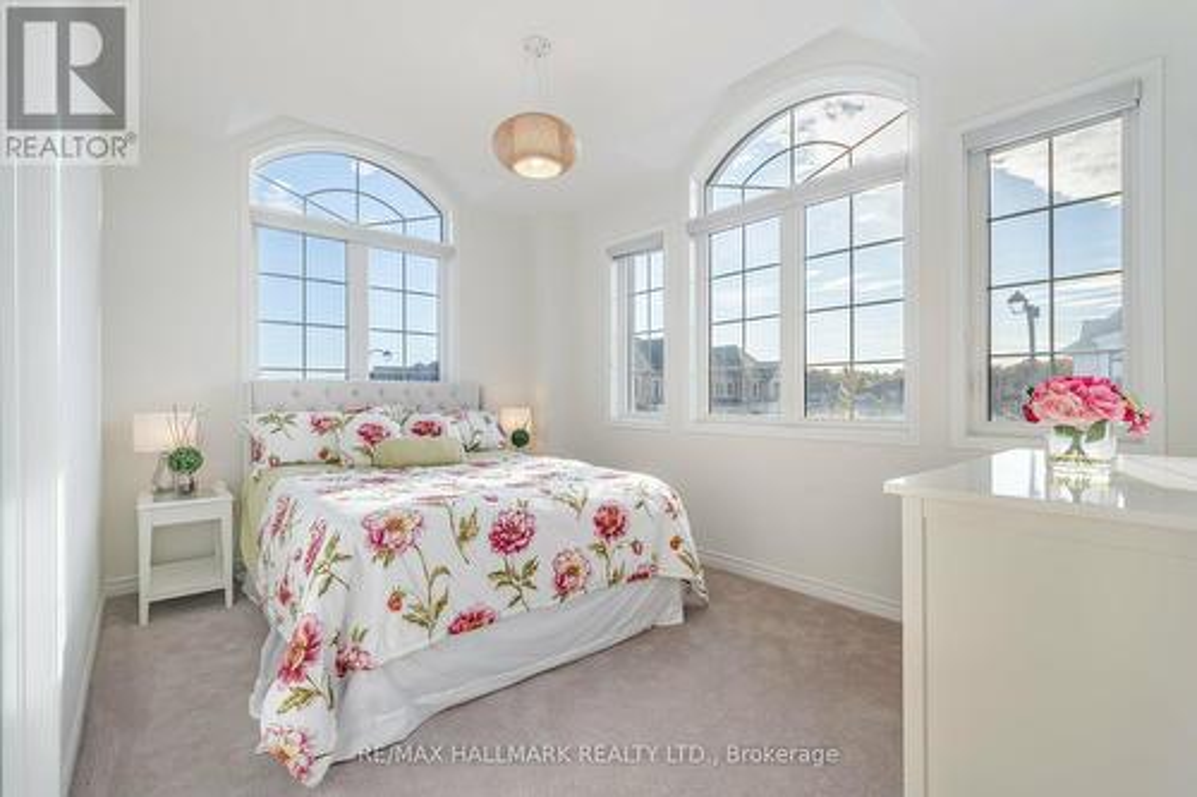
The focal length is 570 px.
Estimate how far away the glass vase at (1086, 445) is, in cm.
130.1
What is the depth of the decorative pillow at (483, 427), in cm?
382.9
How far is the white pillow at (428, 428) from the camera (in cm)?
346.9
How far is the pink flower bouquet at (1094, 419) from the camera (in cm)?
129.8
